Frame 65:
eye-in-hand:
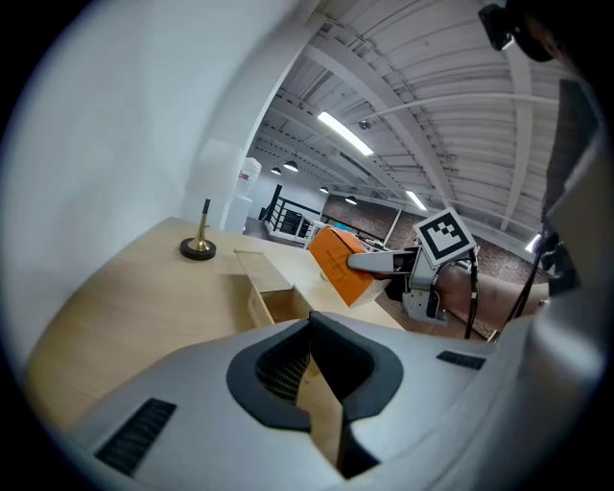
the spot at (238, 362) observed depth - 4.9cm.
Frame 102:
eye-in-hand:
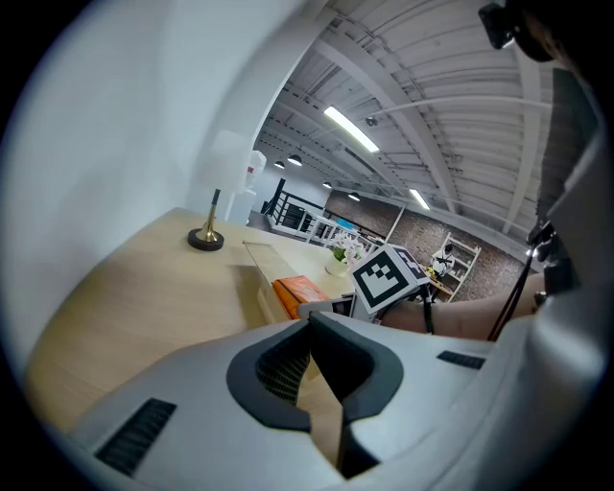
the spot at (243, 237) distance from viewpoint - 62.8cm.
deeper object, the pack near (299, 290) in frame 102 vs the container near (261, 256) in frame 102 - The container.
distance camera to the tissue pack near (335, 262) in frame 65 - 26.3cm.
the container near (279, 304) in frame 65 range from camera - 36.3cm.
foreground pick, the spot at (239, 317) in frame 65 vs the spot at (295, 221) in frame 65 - The spot at (239, 317) in frame 65.
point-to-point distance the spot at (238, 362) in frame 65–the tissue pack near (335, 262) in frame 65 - 22.9cm.
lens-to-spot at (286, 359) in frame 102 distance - 7.3cm.
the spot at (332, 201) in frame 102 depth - 527.5cm.
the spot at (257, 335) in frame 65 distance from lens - 7.6cm.
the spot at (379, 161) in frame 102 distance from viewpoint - 308.5cm.
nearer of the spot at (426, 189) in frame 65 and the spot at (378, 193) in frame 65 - The spot at (426, 189) in frame 65.
